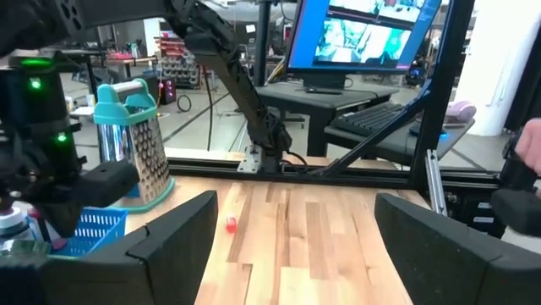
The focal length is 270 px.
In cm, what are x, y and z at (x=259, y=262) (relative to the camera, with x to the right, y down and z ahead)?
(-2.0, 16.8, 42.9)

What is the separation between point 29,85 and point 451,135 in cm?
101.6

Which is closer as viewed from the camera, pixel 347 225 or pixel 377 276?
pixel 377 276

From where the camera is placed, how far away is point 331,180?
671mm

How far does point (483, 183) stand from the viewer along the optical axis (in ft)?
2.205

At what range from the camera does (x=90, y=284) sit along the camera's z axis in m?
0.043

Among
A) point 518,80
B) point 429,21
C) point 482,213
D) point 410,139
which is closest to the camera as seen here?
point 482,213

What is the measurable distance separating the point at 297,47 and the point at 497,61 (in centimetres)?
384.5

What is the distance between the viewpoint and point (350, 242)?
0.479 meters

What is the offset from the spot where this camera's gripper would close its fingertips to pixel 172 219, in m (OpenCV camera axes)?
(-0.039, 0.000, -0.031)

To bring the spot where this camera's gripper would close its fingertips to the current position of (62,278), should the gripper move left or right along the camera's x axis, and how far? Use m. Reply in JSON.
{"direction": "left", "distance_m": 0.040}

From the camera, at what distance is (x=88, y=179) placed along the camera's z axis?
0.946 feet

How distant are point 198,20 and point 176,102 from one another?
473.8cm

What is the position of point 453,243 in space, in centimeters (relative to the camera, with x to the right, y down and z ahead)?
(4.5, 2.2, 6.7)

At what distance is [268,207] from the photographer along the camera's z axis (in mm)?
573

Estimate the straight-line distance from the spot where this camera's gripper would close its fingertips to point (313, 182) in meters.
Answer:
0.574

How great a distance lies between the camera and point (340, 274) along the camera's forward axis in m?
0.413

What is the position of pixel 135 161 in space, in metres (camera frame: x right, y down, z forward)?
(-0.263, 0.012, 0.523)

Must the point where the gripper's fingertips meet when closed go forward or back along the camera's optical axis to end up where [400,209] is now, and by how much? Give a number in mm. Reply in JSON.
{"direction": "back", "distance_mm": 20}

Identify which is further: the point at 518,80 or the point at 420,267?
the point at 518,80

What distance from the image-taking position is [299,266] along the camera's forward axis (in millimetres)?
424

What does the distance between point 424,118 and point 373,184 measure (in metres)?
0.190

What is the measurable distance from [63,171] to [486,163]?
3716mm

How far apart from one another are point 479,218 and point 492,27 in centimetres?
384.8

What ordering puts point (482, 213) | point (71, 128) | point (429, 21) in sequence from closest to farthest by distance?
1. point (71, 128)
2. point (482, 213)
3. point (429, 21)

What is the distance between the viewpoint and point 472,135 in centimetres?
381.6
